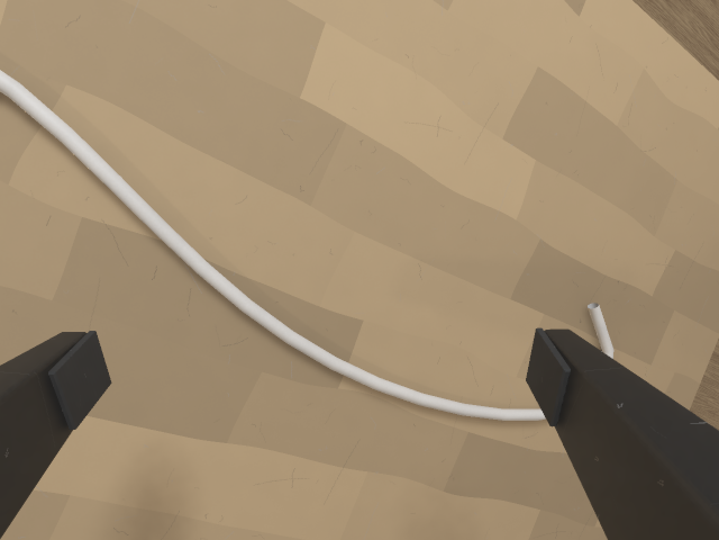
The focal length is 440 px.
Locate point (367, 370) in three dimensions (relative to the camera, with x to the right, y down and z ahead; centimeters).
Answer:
(0.4, 4.7, 20.5)

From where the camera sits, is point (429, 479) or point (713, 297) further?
point (713, 297)

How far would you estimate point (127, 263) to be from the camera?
0.538ft

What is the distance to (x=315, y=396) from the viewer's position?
197 mm

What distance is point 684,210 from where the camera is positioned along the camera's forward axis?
0.26 meters

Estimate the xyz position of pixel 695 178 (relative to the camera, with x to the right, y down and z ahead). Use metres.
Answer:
(0.201, -0.055, 0.263)

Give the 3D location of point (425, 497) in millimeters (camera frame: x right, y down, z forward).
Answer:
(34, 117, 226)

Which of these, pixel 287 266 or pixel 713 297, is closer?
pixel 287 266

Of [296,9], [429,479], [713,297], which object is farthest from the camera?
[713,297]

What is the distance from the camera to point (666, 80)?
245 millimetres

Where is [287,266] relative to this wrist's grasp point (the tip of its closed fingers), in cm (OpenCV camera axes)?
(-2.0, -2.3, 7.7)

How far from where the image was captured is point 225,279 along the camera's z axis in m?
0.17

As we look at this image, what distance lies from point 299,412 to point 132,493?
0.07 meters

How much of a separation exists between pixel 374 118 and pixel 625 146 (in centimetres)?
14.8

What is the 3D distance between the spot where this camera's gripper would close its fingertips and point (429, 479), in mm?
152

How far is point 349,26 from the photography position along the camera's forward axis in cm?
18.1

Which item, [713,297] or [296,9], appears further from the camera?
[713,297]

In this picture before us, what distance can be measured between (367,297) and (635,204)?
16.7cm

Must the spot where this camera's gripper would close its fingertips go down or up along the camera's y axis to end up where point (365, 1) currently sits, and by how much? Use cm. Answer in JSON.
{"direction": "up", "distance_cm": 13.1}

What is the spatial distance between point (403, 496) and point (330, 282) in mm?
117

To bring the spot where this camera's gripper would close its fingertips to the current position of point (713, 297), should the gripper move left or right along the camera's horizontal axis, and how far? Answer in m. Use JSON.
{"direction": "right", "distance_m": 0.238}

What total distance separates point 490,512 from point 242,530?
13.4cm

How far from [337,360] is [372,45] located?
13.5 centimetres

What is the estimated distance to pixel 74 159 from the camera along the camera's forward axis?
15.4 centimetres

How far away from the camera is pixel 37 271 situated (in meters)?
0.15

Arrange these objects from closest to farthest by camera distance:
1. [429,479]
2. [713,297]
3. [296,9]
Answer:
[296,9], [429,479], [713,297]

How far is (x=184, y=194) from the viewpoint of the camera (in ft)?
0.55
